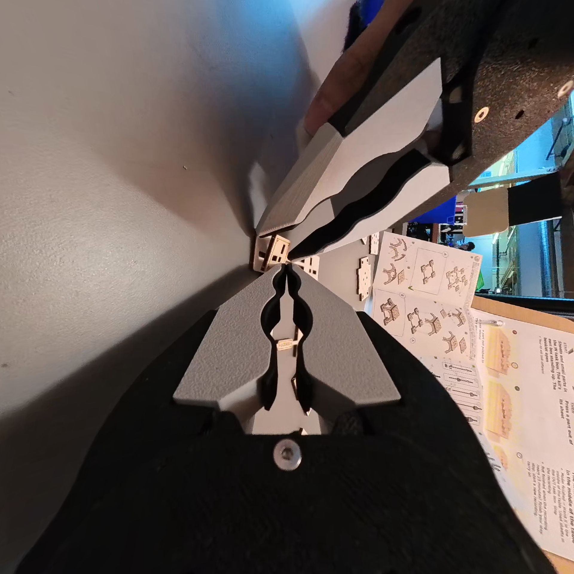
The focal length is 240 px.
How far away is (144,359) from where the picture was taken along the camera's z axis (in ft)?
0.308

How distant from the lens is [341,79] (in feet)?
0.379

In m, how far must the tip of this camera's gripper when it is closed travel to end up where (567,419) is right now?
0.474

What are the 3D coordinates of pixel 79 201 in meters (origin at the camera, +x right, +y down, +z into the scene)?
(-0.065, -0.027, 0.076)

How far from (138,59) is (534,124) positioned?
0.581 ft

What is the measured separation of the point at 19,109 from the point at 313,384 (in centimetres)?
11.0

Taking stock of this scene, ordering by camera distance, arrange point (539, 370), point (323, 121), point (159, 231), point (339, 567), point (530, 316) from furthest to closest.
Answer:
point (530, 316) > point (539, 370) > point (323, 121) > point (159, 231) > point (339, 567)

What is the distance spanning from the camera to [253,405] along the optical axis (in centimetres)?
7.2

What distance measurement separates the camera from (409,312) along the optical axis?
1.200 feet

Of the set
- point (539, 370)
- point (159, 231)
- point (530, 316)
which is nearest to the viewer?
point (159, 231)

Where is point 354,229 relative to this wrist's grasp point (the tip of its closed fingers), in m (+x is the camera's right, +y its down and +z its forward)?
(0.040, -0.019, -0.011)

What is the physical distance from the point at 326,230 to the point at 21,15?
13.3cm

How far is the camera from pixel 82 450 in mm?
79

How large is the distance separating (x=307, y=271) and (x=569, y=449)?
0.447 metres

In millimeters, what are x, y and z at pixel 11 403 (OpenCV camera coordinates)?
(-75, 32, 65)

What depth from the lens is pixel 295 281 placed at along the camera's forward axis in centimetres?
11.9

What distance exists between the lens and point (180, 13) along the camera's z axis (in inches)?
3.93

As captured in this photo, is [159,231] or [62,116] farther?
[159,231]

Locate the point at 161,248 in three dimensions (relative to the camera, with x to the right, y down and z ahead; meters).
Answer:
(-0.051, -0.015, 0.098)

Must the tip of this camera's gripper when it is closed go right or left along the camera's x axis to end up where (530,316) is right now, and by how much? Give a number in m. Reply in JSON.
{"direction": "right", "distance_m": 0.395}

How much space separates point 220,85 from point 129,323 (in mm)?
118

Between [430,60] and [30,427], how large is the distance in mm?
175

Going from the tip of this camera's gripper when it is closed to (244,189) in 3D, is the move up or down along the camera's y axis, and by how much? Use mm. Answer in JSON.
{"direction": "up", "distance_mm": 41}

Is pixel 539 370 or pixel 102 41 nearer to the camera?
pixel 102 41

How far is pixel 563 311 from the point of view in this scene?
23.96 inches

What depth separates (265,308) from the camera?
97 millimetres

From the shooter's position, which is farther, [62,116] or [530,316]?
[530,316]
